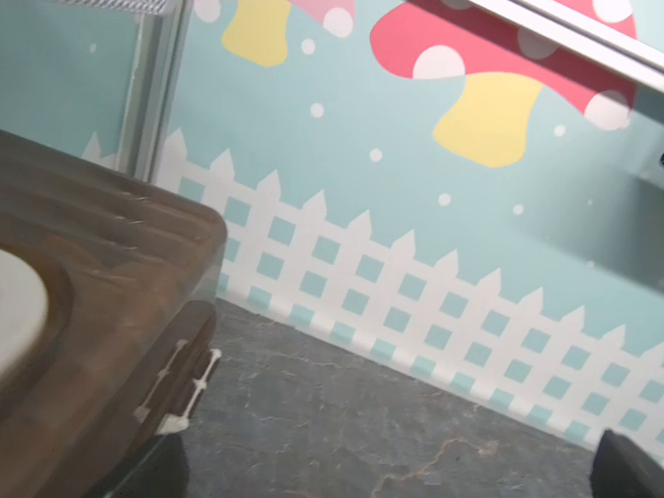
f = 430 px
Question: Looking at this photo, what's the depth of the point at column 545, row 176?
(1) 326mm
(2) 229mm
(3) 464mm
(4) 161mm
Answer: 3

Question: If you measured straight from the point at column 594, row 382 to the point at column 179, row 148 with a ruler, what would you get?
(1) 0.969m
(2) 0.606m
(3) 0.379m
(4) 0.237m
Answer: 2

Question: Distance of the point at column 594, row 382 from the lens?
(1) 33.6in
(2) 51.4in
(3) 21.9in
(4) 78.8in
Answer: 3

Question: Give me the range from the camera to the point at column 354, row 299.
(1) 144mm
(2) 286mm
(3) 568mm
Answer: 3

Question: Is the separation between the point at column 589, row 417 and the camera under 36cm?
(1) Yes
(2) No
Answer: 2

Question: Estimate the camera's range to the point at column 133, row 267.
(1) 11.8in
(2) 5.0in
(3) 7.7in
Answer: 3

